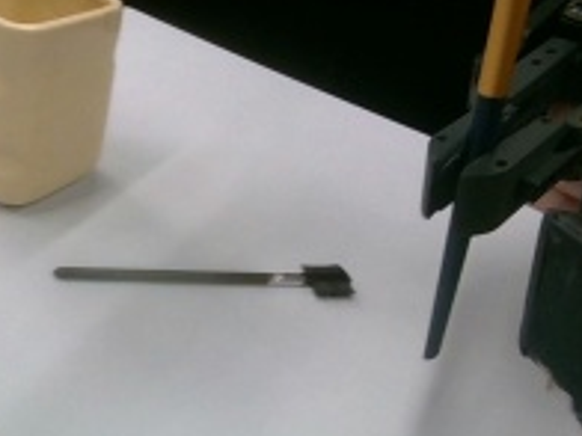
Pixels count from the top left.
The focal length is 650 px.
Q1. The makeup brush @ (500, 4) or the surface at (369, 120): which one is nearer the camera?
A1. makeup brush @ (500, 4)

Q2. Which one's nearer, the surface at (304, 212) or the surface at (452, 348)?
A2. surface at (452, 348)

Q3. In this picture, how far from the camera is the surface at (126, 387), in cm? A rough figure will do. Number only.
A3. 27

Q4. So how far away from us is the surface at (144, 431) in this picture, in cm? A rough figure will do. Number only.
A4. 26

